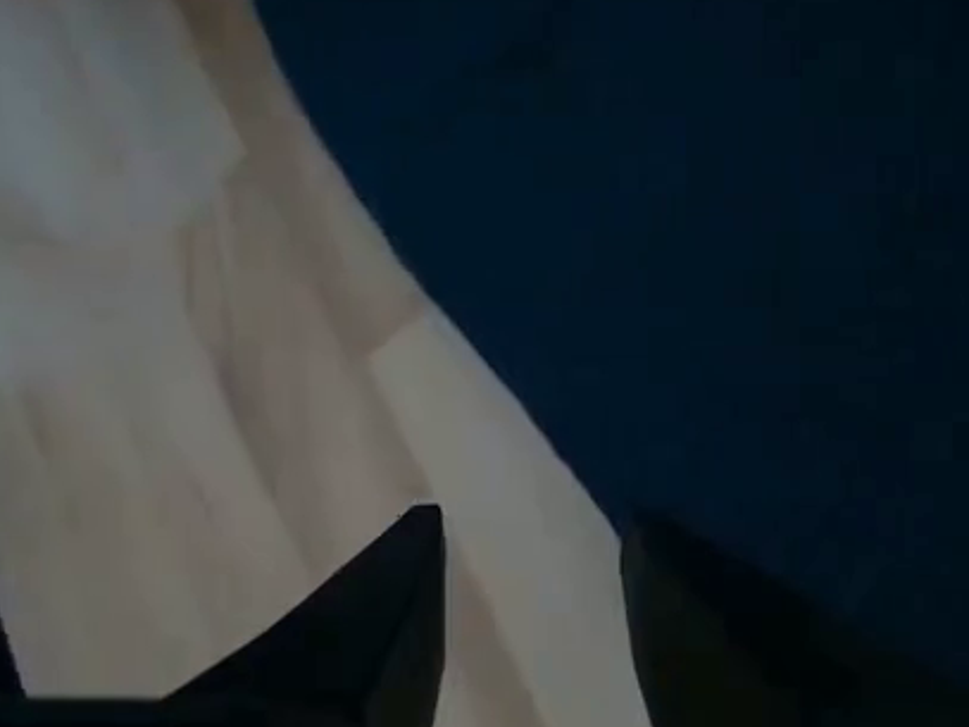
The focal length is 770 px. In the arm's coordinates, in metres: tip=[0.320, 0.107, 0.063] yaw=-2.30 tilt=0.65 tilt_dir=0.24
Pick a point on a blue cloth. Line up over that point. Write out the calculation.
Blue cloth: pixel (794, 201)
Spot straight below the gripper: (676, 478)
Gap right in the image ≈ 0.023 m
Gap up in the image ≈ 0.060 m
Image right, in the arm's axes = (cos(yaw), sin(yaw)) = (cos(-2.30), sin(-2.30)) = (-0.666, -0.746)
Image up, in the arm's axes = (-sin(yaw), cos(yaw)) = (0.746, -0.666)
Move = gap right · image right + gap up · image up = 0.023 · (-0.666, -0.746) + 0.060 · (0.746, -0.666) = (0.029, -0.057) m
Goal = tip + move = (0.320, 0.107) + (0.029, -0.057) = (0.349, 0.050) m
Distance to move = √(0.029² + (-0.057)²) = 0.064 m
Lined up to begin with (within 0.02 m)? 0.064 ≥ 0.02, so no
